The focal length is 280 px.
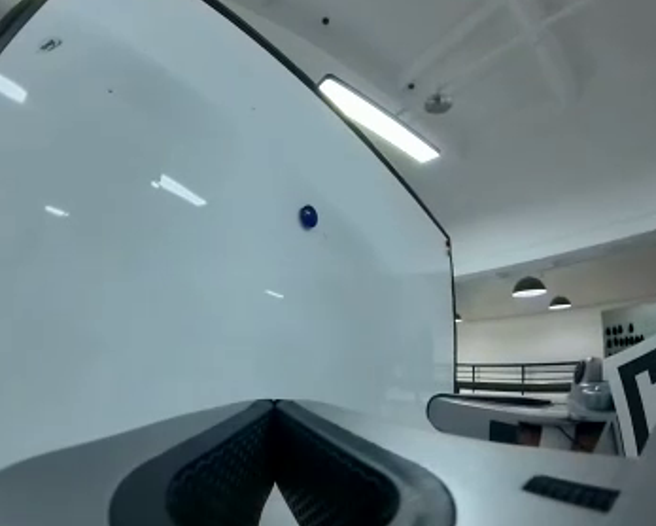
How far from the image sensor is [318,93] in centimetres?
42.3

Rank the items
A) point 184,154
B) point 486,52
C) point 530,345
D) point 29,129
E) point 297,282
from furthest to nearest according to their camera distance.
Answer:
point 530,345, point 486,52, point 297,282, point 184,154, point 29,129

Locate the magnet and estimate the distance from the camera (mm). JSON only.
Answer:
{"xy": [307, 220], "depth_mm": 349}

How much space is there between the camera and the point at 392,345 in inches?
19.75

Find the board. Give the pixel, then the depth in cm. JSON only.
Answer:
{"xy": [116, 326], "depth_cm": 16.3}

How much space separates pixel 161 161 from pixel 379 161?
46.0cm

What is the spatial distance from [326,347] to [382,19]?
2.570m

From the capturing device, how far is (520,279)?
430.3cm

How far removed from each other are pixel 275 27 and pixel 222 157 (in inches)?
89.02

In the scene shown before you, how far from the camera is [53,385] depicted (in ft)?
0.403

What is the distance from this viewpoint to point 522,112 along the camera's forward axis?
91.34 inches

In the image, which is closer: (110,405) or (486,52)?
(110,405)

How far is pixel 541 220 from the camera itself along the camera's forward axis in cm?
273.7

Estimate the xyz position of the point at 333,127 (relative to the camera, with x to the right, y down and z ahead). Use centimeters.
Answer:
(1.3, -22.2, 44.4)

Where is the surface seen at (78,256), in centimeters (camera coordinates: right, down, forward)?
(-16.6, -0.4, 14.8)

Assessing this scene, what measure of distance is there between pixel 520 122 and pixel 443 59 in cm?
98.3

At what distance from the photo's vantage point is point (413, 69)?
227.2 centimetres

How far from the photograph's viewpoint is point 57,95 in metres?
0.136

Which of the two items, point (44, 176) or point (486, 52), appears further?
point (486, 52)
